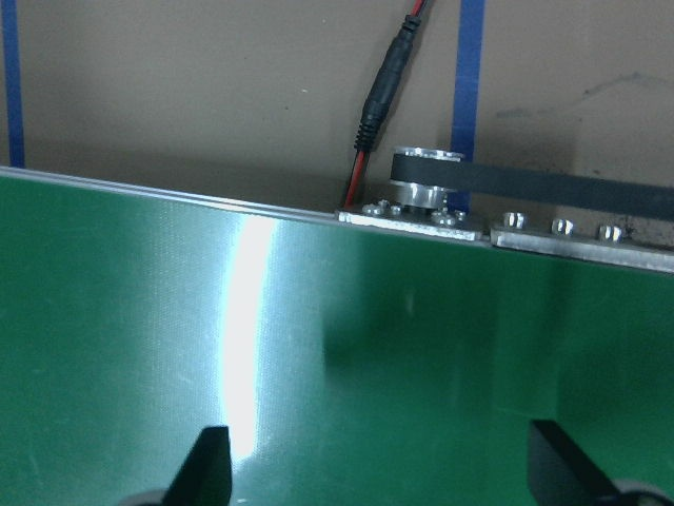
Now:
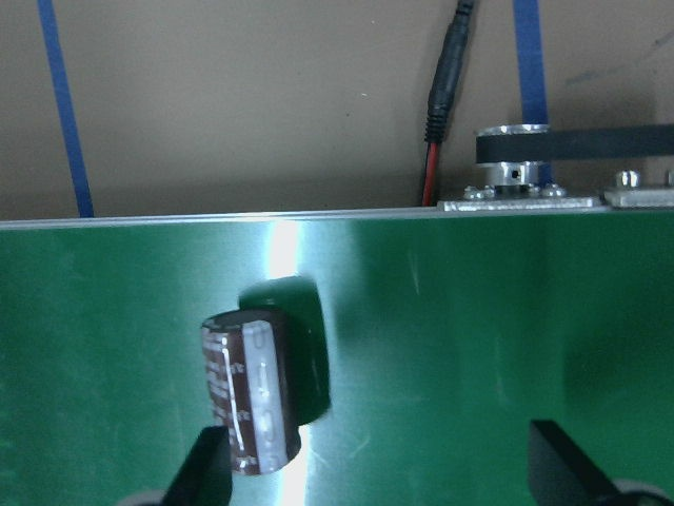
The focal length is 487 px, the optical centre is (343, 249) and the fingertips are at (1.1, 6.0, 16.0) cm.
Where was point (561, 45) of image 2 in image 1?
[498, 78]
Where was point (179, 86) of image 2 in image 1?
[128, 50]
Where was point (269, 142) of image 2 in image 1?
[207, 121]
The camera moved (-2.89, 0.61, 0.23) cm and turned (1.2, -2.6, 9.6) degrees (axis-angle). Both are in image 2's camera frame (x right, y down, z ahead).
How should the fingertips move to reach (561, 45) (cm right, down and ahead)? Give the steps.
Same point in image 1: (498, 78)
Lens distortion: small
With the camera's turn undone = (498, 78) rotated by (-1.2, 2.6, -9.6) degrees = (491, 62)
Disparity in x = 491 - 561 = -70 px
Pixels from centre = 491 - 343 = 148 px
Depth = (focal length · move right - pixels from centre · move ahead) / disparity = (487 · (-2.89) - 148 · 0.23) / (-70) = (-1407.43 - 34.04) / (-70) = -1441.47 / (-70) = 20.6 cm
Right of the camera = (x - centre x) · depth / focal length = (561 - 343) · 20.6 / 487 = 9.2 cm
Down from the camera = (y - centre y) · depth / focal length = (45 - 249) · 20.6 / 487 = -8.6 cm
Offset = (right, down, depth) - fingertips = (9.2, -8.6, 20.6) - (1.1, 6.0, 16.0) = (8.1, -14.6, 4.6) cm
Is that point where the fingertips would close? no
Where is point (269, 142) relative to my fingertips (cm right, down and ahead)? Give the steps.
Same point in image 1: (207, 121)
Lens distortion: small
With the camera's turn undone = (207, 121) rotated by (-1.2, 2.6, -9.6) degrees = (213, 155)
Disparity in x = 213 - 269 = -56 px
Pixels from centre = 213 - 343 = -130 px
Depth = (focal length · move right - pixels from centre · move ahead) / disparity = (487 · (-2.89) - (-130) · 0.23) / (-56) = (-1407.43 - (-29.9)) / (-56) = -1377.53 / (-56) = 24.6 cm
Right of the camera = (x - centre x) · depth / focal length = (269 - 343) · 24.6 / 487 = -3.7 cm
Down from the camera = (y - centre y) · depth / focal length = (142 - 249) · 24.6 / 487 = -5.4 cm
Offset = (right, down, depth) - fingertips = (-3.7, -5.4, 24.6) - (1.1, 6.0, 16.0) = (-4.8, -11.4, 8.6) cm
Is that point where the fingertips would close? no
